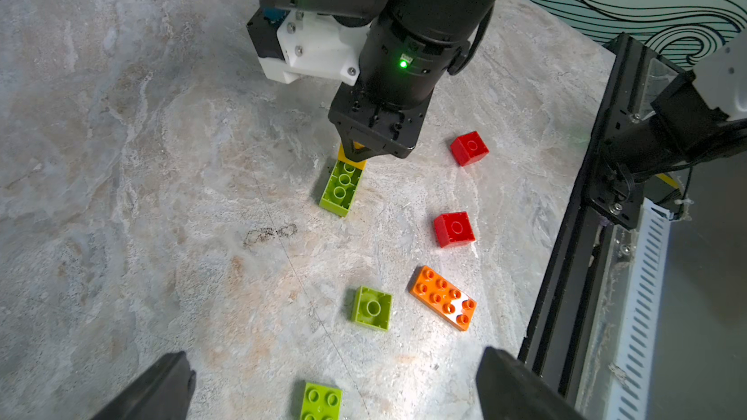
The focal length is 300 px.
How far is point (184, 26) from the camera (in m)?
0.401
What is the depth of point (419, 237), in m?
0.341
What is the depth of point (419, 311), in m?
0.310
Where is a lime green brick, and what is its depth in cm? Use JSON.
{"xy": [340, 192], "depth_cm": 33.2}
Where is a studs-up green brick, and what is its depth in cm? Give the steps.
Pixel: (322, 401)
Endpoints: (302, 406), (339, 413)
Apparent span = √((339 - 302)² + (413 - 406)²) = 38 px
Real span ≈ 3.2 cm
Depth = focal length · real span / apparent span = 300 · 3.2 / 38 = 25.3 cm
